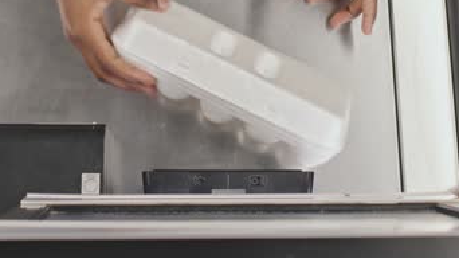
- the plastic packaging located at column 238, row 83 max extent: 8.8 inches.
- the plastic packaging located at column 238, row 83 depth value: 37.3 inches.
